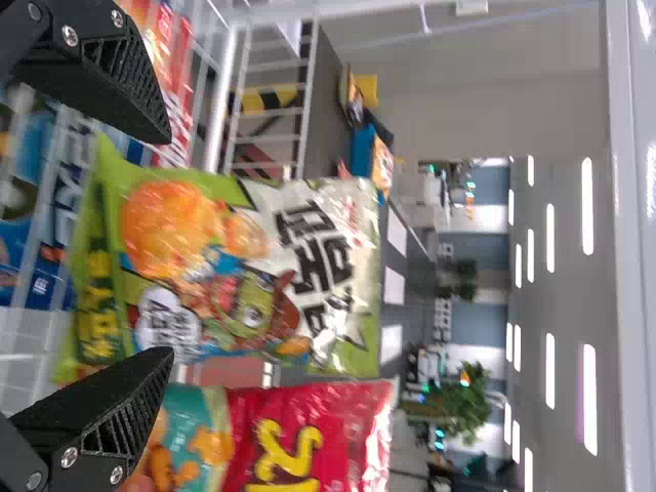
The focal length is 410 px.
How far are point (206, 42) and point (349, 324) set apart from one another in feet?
1.042

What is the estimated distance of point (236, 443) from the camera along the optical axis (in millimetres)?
262

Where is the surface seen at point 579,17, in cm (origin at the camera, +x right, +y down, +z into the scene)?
(83.5, -76.6, 135.2)

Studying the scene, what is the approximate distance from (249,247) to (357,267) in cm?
8.0

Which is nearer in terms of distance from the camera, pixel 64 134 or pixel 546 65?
pixel 64 134

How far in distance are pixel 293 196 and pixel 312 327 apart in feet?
0.326

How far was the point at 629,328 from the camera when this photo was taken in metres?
0.263

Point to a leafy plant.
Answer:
(461, 411)

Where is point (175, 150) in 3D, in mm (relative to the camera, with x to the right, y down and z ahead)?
(-144, -86, 371)

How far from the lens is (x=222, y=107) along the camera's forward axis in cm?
41.3

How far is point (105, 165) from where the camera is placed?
0.266 m

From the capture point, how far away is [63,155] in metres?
0.312

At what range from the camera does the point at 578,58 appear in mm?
1414

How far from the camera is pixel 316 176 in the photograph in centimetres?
118.4

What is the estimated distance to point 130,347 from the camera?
0.249 metres

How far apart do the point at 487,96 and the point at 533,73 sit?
19.7 cm

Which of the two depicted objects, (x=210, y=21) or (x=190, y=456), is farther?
(x=210, y=21)

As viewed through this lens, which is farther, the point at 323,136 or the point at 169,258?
the point at 323,136
